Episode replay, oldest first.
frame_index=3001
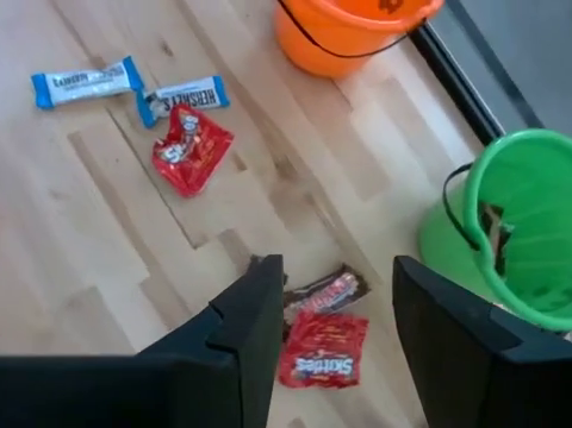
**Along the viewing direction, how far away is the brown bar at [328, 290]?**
About 0.365 metres.

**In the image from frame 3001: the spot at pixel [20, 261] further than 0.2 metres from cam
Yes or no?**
Yes.

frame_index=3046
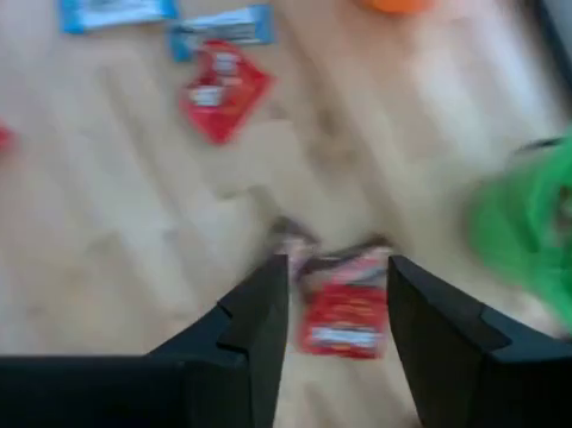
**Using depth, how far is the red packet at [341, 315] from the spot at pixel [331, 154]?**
Looks like 0.147 metres.

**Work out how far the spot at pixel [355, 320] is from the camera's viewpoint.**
I'd estimate 0.350 metres.

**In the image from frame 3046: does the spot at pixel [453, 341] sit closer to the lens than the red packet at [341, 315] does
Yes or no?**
Yes.

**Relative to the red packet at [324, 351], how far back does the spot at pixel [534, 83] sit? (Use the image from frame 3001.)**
About 1.242 metres further away.

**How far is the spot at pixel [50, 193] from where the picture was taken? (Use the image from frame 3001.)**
Depth: 0.361 metres.

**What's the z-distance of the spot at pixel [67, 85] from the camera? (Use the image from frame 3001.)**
Looks like 0.373 metres.

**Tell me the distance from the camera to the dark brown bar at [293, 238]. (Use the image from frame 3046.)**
0.335 metres from the camera.

